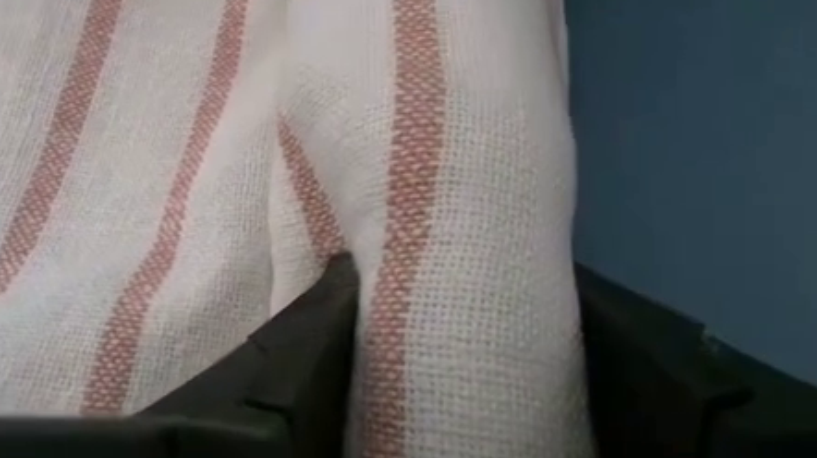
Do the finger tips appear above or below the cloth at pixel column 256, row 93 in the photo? below
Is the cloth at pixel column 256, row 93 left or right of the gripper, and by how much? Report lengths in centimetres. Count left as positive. 4.5
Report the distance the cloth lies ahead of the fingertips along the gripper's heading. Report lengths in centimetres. 5.1
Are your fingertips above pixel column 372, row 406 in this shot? yes
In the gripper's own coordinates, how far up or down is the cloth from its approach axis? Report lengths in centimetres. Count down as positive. -2.7
